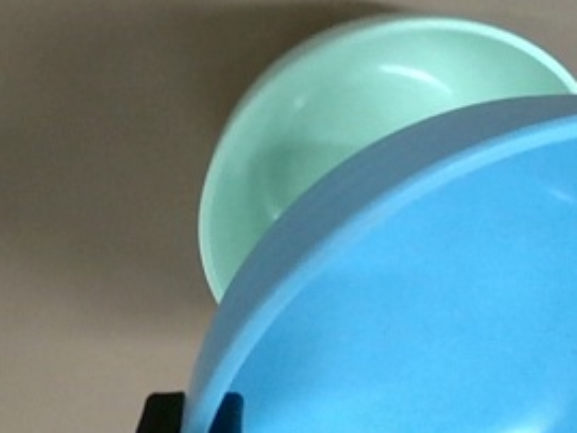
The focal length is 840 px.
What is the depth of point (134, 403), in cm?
36.1
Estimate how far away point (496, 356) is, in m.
0.182
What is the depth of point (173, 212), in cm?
32.4
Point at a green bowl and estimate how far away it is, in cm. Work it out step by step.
Pixel: (364, 78)
Edge pixels: (202, 204), (507, 31)
Size in pixels = sqrt((507 - 202)^2 + (204 - 31)^2) = 351 px
True size ≈ 11.4 cm
Distance from the camera = focal length * true size / size in pixels = 840 * 11.4 / 351 = 27.3 cm
